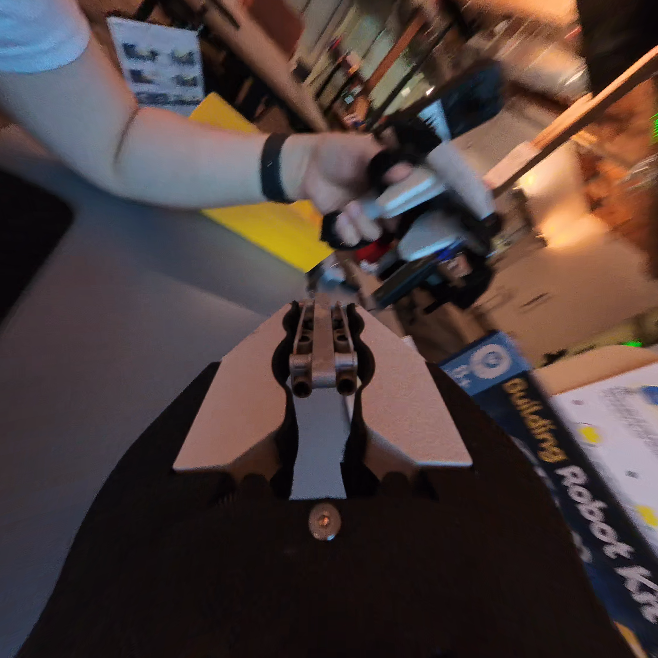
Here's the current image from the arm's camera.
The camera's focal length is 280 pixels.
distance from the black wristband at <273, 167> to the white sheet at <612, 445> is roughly 0.494 m
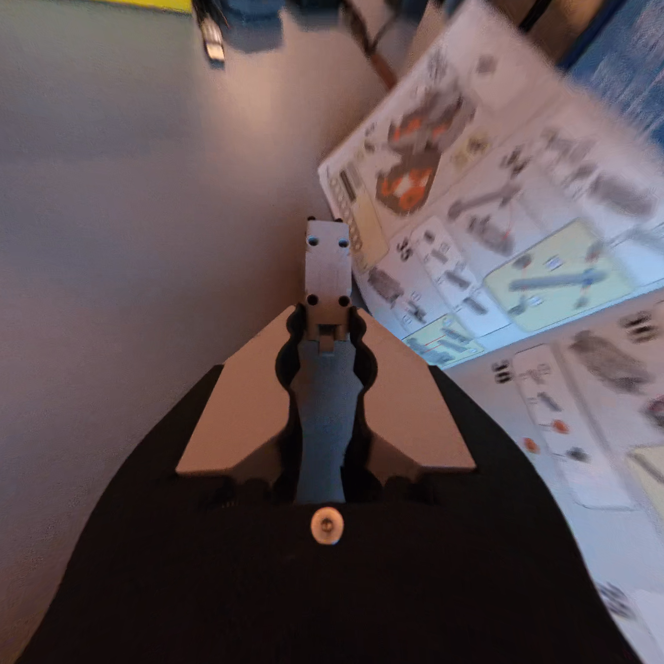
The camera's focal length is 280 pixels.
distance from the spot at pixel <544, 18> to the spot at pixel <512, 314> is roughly 4.445 m
